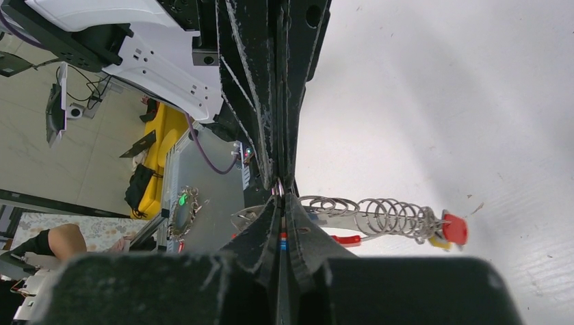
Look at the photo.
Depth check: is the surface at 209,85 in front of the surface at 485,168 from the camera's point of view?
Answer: no
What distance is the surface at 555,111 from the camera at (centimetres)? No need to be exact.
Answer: 30 cm
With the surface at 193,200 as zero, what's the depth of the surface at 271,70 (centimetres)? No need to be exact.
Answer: -69 cm
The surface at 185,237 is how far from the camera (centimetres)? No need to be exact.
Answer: 80 cm
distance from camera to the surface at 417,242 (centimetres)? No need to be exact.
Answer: 34 cm
